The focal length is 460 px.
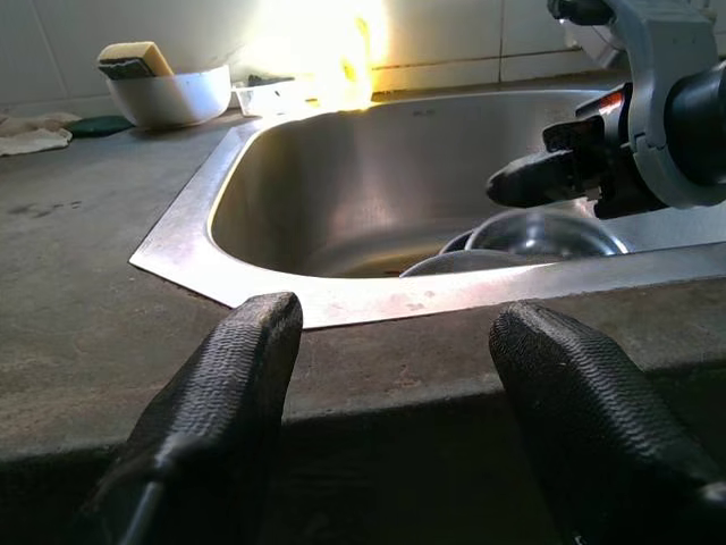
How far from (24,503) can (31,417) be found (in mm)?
20

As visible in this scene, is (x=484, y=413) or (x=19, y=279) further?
(x=19, y=279)

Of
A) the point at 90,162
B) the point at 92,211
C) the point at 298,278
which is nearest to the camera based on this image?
the point at 298,278

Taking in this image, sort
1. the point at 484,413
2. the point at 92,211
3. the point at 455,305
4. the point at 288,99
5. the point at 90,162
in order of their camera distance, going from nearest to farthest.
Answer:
the point at 484,413, the point at 455,305, the point at 92,211, the point at 90,162, the point at 288,99

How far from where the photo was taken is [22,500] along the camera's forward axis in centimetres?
11.2

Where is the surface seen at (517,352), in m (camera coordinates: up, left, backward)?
(-0.016, -0.030, -0.092)

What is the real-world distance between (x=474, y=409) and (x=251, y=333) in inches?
2.38

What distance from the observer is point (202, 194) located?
283 mm

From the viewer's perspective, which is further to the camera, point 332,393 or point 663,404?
point 332,393

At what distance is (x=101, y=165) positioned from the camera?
15.17 inches

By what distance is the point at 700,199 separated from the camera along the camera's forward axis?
0.636 ft

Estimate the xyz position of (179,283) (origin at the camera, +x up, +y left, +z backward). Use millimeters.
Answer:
(-4, 72, -176)

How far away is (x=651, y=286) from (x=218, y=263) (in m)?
0.16

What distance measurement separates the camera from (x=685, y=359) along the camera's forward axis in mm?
115

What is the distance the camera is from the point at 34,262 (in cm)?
21.1

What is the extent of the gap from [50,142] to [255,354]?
1.749ft

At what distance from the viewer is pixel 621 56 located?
214 mm

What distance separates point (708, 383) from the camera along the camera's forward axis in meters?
0.12

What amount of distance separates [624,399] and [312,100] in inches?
21.86

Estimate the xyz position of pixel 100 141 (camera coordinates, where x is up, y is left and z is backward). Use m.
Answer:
(0.137, 0.278, -0.478)

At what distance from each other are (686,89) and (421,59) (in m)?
0.46

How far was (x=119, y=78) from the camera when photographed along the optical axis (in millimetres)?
466

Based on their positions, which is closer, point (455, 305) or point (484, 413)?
point (484, 413)
